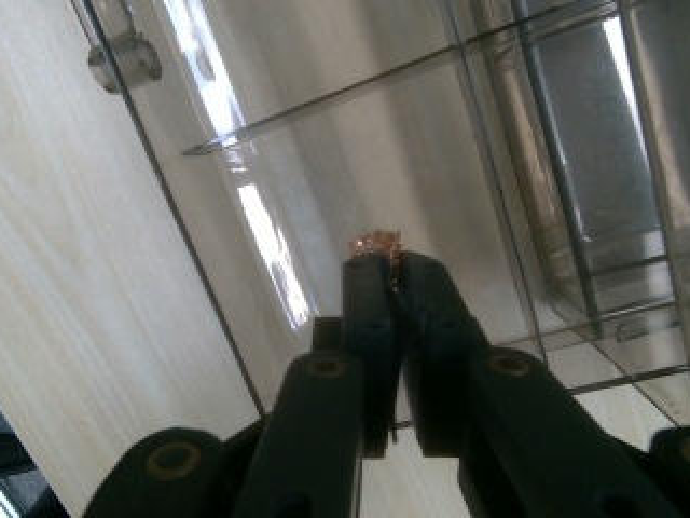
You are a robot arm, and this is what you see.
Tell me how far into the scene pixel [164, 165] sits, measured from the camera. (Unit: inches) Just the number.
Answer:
6.1
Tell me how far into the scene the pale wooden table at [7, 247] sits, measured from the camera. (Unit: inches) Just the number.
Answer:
6.6
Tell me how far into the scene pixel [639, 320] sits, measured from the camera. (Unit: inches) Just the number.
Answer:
6.2
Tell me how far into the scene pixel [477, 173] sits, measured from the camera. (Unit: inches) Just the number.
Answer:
5.9
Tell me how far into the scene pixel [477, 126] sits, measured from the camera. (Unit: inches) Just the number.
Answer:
5.7
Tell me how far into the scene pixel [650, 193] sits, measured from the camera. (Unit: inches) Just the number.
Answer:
5.8
